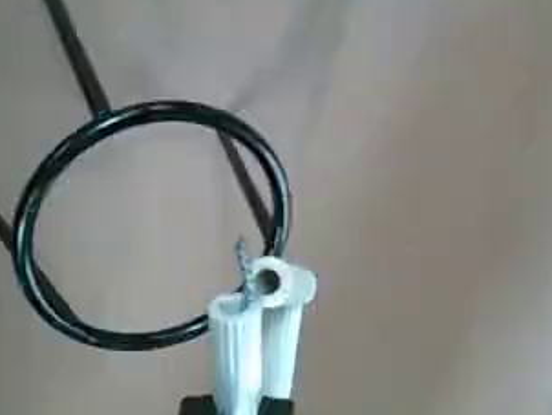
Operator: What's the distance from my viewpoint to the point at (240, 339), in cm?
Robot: 15.7 centimeters
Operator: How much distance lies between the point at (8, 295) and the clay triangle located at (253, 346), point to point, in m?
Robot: 0.218 meters
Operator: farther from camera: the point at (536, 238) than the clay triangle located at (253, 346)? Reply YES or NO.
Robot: YES
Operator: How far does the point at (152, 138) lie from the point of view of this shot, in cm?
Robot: 32.9 centimeters
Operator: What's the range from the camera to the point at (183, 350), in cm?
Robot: 39.7 centimeters
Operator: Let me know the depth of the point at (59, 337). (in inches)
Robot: 14.2 inches
